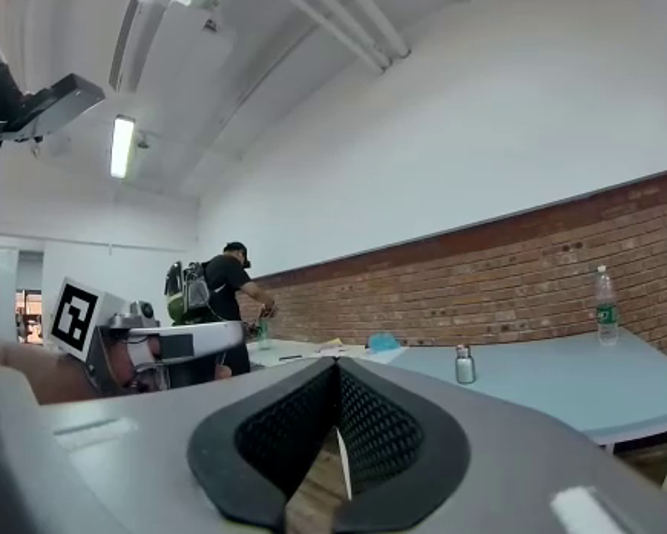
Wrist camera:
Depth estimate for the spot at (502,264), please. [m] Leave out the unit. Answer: 1.046
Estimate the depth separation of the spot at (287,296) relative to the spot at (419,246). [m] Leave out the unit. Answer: 0.856
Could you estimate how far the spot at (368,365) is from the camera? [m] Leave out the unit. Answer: 0.097
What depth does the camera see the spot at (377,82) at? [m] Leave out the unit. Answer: 1.399
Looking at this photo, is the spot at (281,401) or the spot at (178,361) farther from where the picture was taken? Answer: spot at (178,361)
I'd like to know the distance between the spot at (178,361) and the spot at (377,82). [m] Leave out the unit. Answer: 1.944
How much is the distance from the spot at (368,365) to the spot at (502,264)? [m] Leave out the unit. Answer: 1.281
